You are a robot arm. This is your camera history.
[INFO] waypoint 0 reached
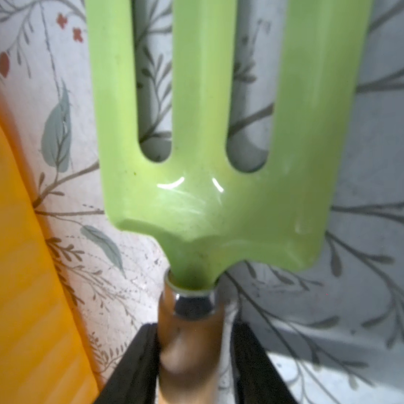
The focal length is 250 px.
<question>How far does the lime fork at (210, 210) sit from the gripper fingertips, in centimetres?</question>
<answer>5.1</answer>
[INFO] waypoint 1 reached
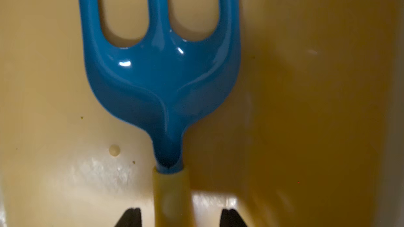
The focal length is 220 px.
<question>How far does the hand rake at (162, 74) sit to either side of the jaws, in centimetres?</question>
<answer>1.1 to the left</answer>
